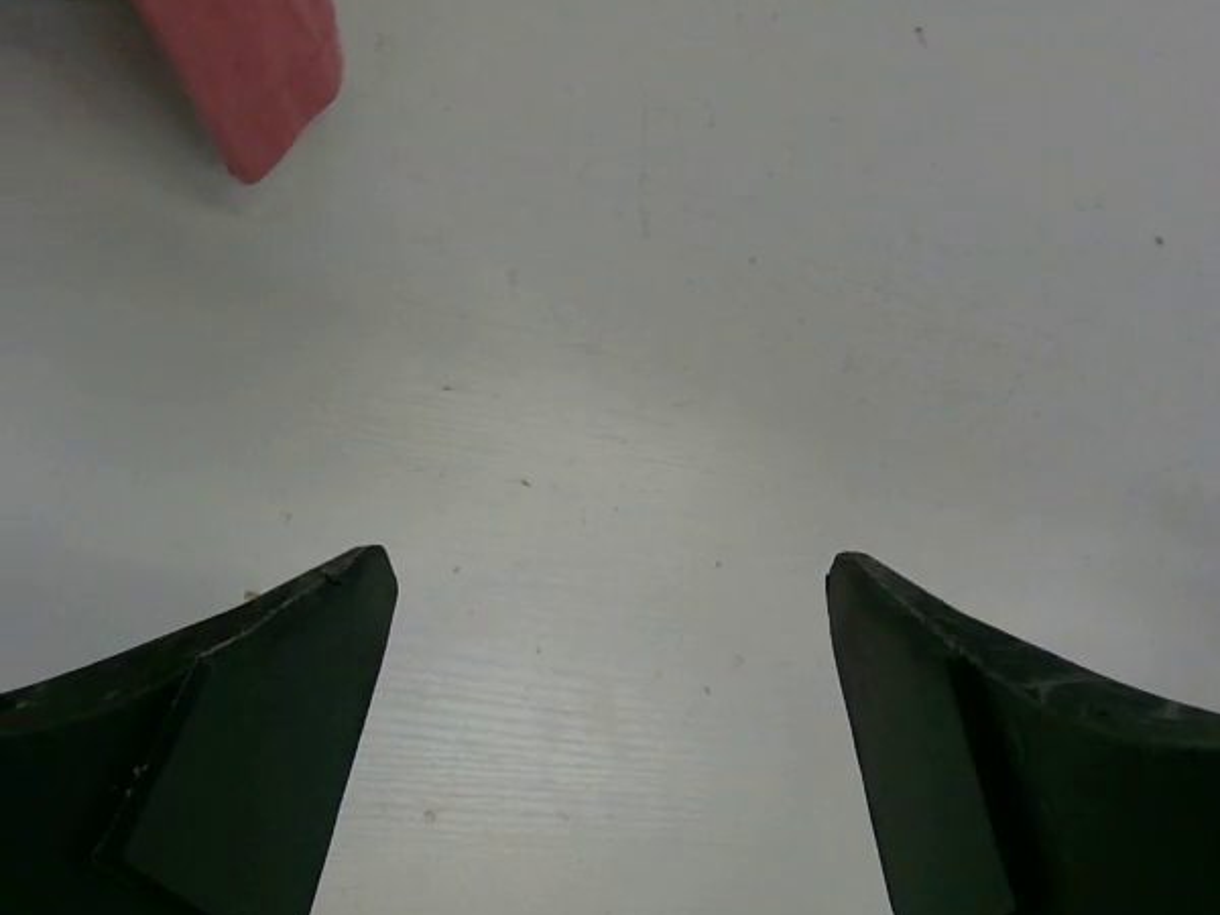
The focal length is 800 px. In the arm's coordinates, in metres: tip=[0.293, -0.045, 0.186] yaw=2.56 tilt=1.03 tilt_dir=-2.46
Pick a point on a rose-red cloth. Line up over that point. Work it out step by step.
Rose-red cloth: pixel (255, 53)
Spot straight below the gripper: (427, 552)
Offset right in the picture: about -0.065 m
Offset up in the picture: about 0.150 m
Picture right, in the arm's axes = (cos(yaw), sin(yaw)) = (cos(2.56), sin(2.56)) = (-0.836, 0.549)
Picture up, in the arm's axes = (-sin(yaw), cos(yaw)) = (-0.549, -0.836)
Move = offset right * picture right + offset up * picture up = -0.065 * (-0.836, 0.549) + 0.150 * (-0.549, -0.836) = (-0.028, -0.161) m
New position = tip + move = (0.293, -0.045) + (-0.028, -0.161) = (0.265, -0.206) m
Length of the move = sqrt((-0.028)^2 + (-0.161)^2) = 0.163 m
Lined up before moving (within 0.02 m)? 0.163 >= 0.02, so no
